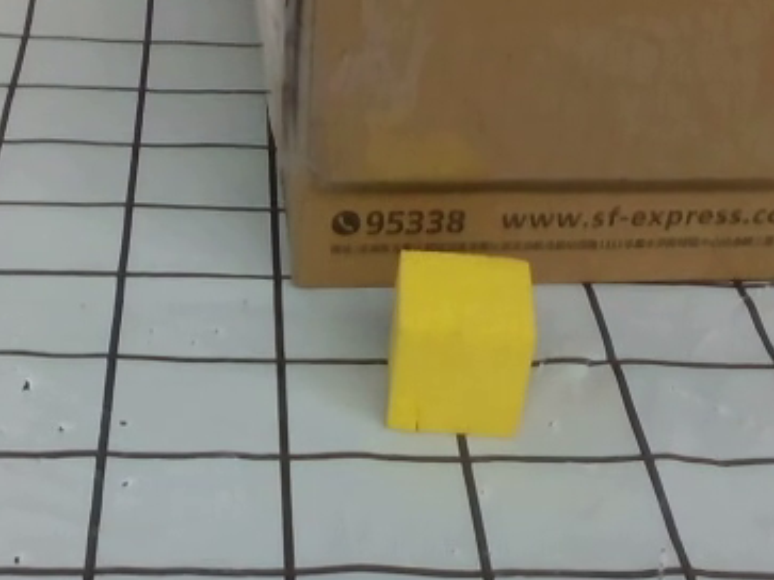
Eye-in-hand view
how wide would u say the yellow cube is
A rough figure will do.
4 cm
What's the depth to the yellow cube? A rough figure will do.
34 cm
